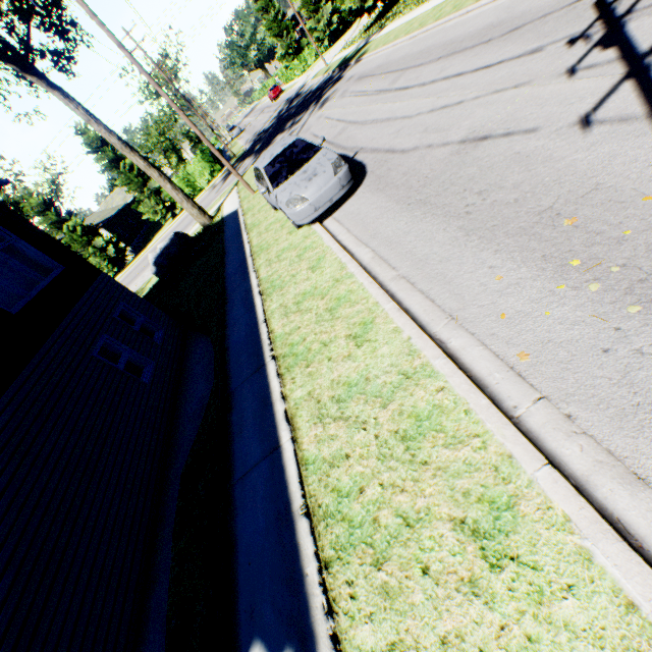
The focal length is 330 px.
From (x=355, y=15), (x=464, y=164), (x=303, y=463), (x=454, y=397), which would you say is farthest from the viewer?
(x=355, y=15)

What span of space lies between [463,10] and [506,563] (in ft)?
53.7

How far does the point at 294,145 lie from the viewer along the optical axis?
869 centimetres

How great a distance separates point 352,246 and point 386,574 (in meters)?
5.29

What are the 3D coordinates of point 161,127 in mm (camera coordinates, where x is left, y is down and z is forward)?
(19635, -23648, 38906)

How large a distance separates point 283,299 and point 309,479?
3.92 m

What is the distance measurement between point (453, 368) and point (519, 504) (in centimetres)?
131

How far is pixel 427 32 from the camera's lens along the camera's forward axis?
1369cm

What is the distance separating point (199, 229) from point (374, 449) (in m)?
20.3

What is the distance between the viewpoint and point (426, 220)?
542 centimetres

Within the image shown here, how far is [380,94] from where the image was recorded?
12.3m

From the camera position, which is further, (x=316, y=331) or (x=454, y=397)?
(x=316, y=331)

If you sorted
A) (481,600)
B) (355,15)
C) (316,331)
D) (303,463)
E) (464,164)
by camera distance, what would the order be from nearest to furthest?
(481,600) < (303,463) < (316,331) < (464,164) < (355,15)

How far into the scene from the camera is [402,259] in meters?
5.19

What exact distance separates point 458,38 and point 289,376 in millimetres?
12235

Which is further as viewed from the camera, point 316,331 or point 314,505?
point 316,331

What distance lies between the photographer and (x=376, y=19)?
94.6ft

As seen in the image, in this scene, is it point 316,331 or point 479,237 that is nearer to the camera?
point 479,237

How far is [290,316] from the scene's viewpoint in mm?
6113

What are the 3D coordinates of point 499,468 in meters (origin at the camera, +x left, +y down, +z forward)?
(-1.36, 1.11, 2.55)

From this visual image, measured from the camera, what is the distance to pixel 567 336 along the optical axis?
2932 mm

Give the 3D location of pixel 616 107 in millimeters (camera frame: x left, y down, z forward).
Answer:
(-3764, -2828, 4219)

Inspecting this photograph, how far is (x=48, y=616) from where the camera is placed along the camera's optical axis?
461 centimetres
